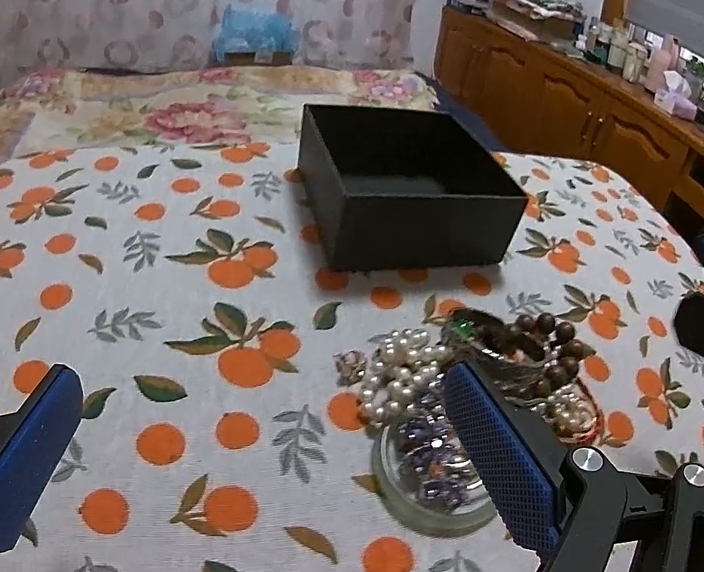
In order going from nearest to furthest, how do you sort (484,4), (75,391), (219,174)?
1. (75,391)
2. (219,174)
3. (484,4)

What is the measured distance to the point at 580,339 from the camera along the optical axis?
0.27m

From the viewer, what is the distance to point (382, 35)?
2.00m

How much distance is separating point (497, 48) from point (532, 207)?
175.5 centimetres

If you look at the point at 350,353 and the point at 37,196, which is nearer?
the point at 350,353

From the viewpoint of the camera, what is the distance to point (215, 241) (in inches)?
10.90

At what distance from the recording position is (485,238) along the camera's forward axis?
287mm

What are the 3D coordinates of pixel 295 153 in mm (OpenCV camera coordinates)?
(-47, -112, 372)

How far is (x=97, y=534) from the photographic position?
139 mm

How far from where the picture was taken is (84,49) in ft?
5.19

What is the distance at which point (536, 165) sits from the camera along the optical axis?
0.45 meters

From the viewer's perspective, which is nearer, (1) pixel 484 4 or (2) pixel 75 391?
(2) pixel 75 391

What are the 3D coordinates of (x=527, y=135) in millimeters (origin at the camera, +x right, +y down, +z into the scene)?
(750, -591, 1704)

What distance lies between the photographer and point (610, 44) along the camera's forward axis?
58.66 inches

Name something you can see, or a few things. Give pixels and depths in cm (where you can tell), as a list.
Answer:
- round glass dish (434, 482)
- orange-print cloth (192, 327): 22.5 cm

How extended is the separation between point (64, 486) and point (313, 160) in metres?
0.25

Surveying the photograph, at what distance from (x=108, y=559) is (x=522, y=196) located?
0.30 metres

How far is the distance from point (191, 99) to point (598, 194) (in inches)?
42.93
